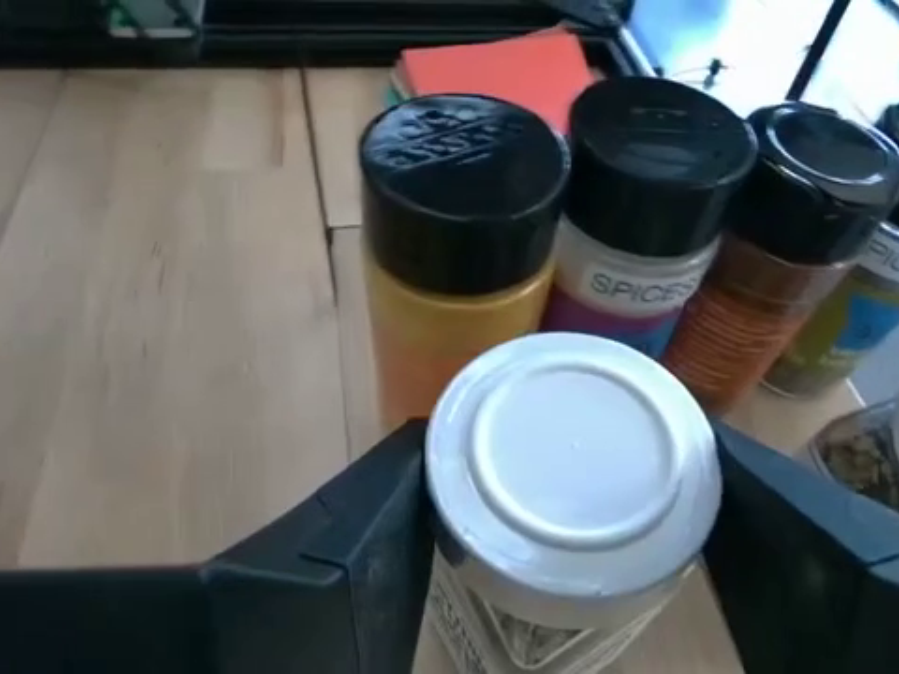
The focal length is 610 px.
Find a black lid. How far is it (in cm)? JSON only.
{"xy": [465, 161], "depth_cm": 12.5}
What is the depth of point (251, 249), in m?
0.310
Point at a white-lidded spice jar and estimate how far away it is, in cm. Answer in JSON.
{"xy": [574, 470], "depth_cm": 8.8}
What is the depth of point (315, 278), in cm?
30.4
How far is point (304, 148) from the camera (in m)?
0.364
